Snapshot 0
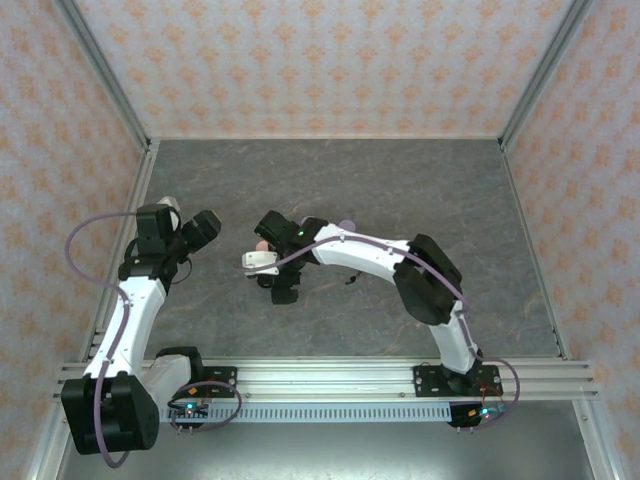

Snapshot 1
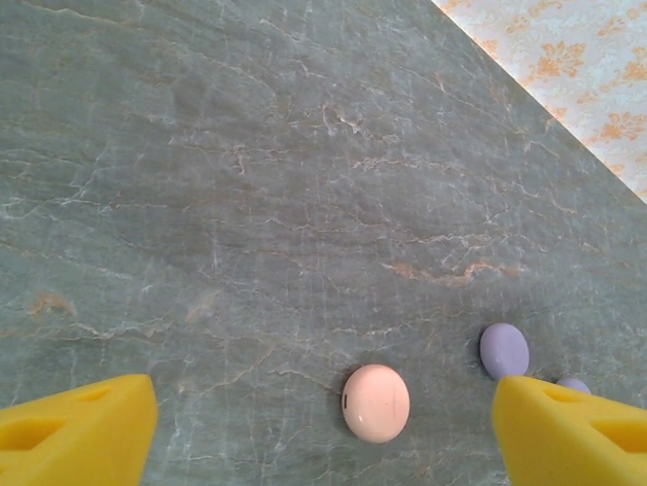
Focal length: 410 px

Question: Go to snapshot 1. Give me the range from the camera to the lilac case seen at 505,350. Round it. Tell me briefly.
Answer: 0.34 metres.

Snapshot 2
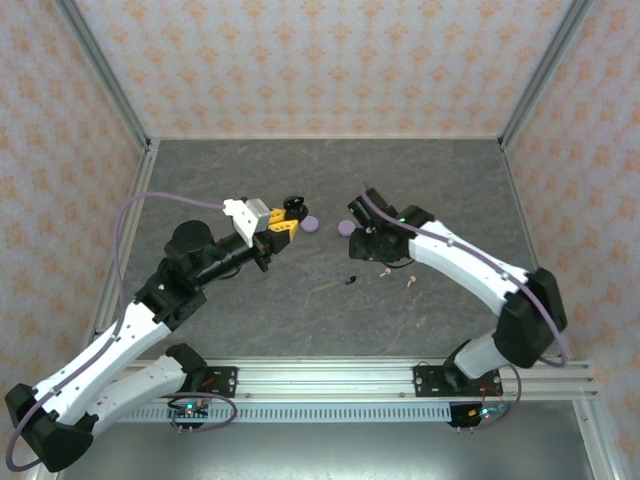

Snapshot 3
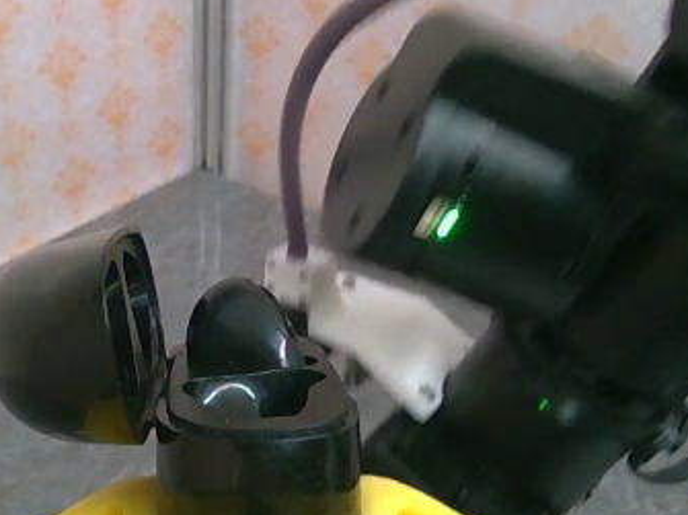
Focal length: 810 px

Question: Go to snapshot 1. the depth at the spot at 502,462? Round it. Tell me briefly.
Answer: I'd estimate 0.33 metres.

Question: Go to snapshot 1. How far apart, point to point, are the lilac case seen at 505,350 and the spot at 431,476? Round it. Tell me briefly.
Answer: The distance is about 0.12 metres.

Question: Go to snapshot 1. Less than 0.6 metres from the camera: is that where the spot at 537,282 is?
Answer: yep

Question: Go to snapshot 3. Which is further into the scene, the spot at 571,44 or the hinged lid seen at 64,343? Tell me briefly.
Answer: The spot at 571,44 lies farther out.

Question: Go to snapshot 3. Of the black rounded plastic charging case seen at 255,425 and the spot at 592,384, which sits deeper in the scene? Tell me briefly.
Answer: The spot at 592,384, it's more distant.

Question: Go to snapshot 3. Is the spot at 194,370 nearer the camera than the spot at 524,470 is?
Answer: yep

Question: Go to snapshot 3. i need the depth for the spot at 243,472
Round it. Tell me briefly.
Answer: Maybe 0.07 metres.

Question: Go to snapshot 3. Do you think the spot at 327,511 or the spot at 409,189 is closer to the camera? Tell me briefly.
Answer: The spot at 327,511 is closer to the camera.

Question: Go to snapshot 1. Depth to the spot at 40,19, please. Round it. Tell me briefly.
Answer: Estimated at 0.23 metres.

